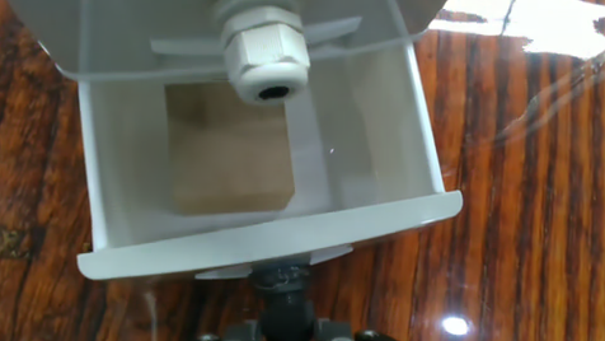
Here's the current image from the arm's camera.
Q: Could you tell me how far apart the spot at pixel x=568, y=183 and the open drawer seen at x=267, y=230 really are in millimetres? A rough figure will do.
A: Approximately 256 mm.
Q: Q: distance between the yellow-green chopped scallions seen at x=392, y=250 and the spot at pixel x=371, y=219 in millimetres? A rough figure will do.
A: I don't see the yellow-green chopped scallions anywhere in the frame.
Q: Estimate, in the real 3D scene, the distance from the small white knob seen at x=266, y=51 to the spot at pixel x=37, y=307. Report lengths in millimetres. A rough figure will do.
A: Approximately 218 mm.
